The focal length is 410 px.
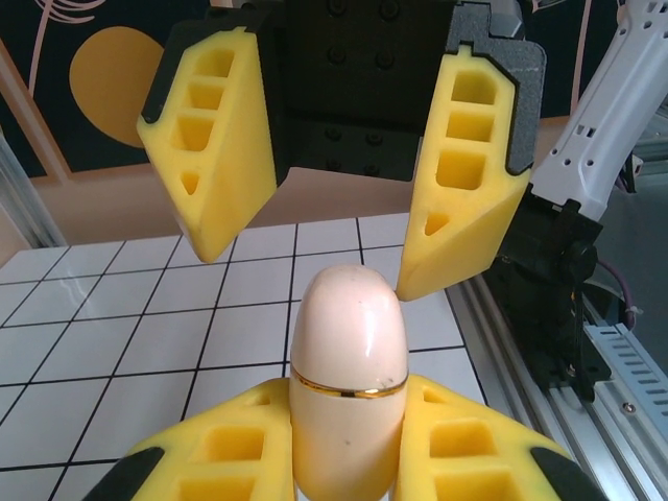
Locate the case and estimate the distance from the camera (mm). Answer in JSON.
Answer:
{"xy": [347, 334], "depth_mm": 69}

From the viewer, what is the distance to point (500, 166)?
0.096m

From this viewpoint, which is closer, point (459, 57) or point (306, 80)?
point (459, 57)

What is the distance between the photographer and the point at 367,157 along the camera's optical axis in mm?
164

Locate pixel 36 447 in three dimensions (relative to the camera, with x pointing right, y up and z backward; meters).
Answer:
(-0.293, -0.192, -0.405)

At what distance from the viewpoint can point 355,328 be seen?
0.069m

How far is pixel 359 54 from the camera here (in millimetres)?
135

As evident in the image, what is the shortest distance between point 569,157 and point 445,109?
0.329 metres

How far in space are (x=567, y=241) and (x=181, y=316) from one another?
452 millimetres

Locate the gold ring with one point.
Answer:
[347,392]

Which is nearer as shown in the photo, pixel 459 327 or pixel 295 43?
pixel 295 43

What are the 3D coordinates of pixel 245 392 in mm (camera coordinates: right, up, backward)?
(-17, -28, -81)

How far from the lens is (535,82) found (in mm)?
102

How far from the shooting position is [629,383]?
1.281 ft

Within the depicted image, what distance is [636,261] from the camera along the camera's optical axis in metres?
0.535

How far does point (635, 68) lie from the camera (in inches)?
13.52

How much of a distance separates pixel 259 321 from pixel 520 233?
12.36 inches

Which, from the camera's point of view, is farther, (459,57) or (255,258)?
(255,258)

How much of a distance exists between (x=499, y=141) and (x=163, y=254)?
2.116 feet
